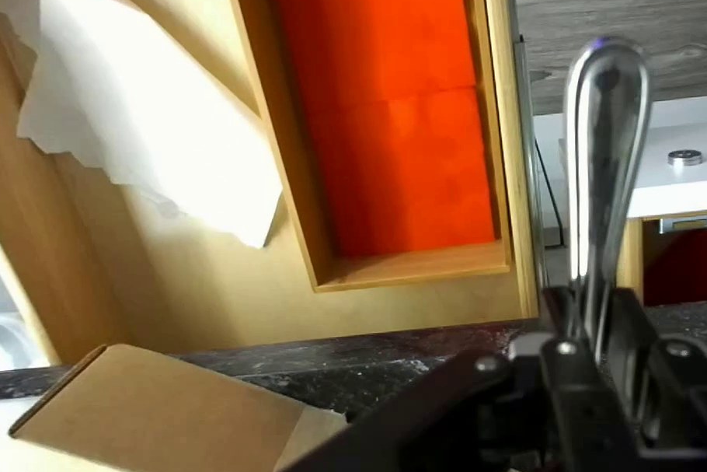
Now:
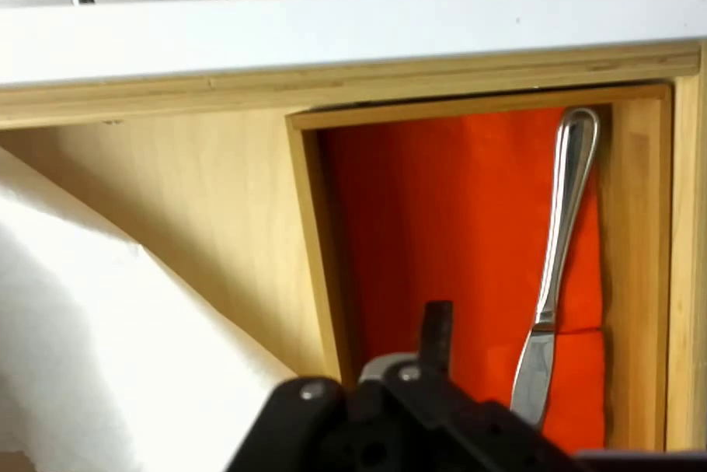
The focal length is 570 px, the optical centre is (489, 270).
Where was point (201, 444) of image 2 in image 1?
[204, 165]
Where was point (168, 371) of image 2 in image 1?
[176, 109]
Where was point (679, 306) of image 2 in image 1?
[492, 41]
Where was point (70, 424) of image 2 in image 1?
[125, 148]
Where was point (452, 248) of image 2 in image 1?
[356, 18]
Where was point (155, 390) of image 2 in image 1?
[171, 123]
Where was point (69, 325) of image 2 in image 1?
[114, 74]
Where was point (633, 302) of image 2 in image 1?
[482, 52]
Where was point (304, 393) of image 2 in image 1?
on the gripper
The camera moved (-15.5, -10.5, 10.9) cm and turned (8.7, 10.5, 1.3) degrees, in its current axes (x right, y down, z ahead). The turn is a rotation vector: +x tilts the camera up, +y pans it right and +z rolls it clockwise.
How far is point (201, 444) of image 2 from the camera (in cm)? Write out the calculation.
In image 1: (204, 165)
Lens distortion: small
With the camera's turn undone = (204, 165) rotated by (-8.7, -10.5, -1.3) degrees = (63, 254)
Parallax in y = 254 - 444 = -190 px
Pixels from centre = 254 - 270 = -16 px
Depth = (focal length * move down - pixels from centre * move ahead) / parallax = (570 * (-10.5) - (-16) * 10.9) / (-190) = (-5985 - (-174.4)) / (-190) = -5810.6 / (-190) = 30.6 cm
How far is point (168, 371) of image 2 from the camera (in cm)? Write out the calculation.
In image 1: (176, 109)
Lens distortion: small
With the camera's turn undone = (176, 109) rotated by (-8.7, -10.5, -1.3) degrees = (33, 194)
Parallax in y = 194 - 371 = -177 px
Pixels from centre = 194 - 270 = -76 px
Depth = (focal length * move down - pixels from centre * move ahead) / parallax = (570 * (-10.5) - (-76) * 10.9) / (-177) = (-5985 - (-828.4)) / (-177) = -5156.6 / (-177) = 29.1 cm
